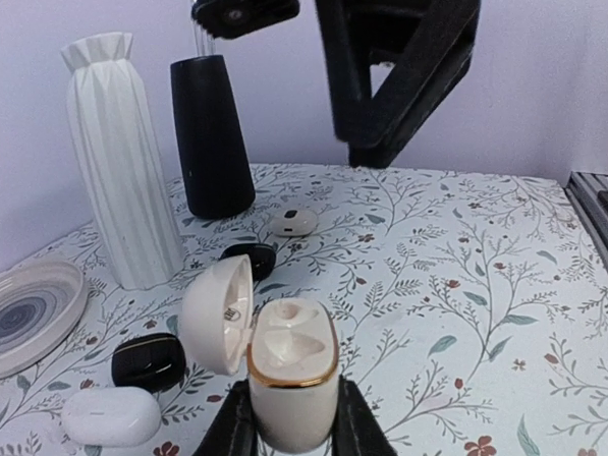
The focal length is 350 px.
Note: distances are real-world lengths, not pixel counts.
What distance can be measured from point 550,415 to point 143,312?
315 mm

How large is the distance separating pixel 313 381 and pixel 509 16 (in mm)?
617

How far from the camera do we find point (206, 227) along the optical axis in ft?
1.436

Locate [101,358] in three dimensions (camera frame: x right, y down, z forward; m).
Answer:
(-0.158, 0.104, 0.228)

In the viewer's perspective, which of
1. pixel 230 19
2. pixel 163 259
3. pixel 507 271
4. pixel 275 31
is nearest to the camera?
pixel 230 19

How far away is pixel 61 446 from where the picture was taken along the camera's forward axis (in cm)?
15.1

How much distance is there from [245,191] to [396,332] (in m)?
0.300

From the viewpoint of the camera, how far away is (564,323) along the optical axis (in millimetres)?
204

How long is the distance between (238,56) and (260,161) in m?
0.243

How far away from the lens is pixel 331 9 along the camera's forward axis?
10.8 cm

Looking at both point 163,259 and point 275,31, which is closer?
point 163,259

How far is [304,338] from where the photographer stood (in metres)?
0.088

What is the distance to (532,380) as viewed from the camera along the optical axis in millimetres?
170

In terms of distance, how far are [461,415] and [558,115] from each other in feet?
1.788

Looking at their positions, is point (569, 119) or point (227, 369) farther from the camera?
point (569, 119)

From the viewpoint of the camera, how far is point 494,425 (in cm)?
15.0

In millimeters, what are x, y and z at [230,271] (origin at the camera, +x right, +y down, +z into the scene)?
(-21, 12, 96)

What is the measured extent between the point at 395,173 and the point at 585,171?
14.29 inches

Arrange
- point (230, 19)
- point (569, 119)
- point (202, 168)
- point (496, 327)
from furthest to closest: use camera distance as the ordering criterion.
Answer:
point (569, 119) > point (202, 168) > point (496, 327) > point (230, 19)

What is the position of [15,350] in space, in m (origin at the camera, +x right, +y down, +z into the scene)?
(-0.226, 0.099, 0.196)

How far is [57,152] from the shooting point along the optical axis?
0.445 metres

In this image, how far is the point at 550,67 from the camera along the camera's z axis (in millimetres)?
435

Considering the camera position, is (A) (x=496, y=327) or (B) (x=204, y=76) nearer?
(A) (x=496, y=327)
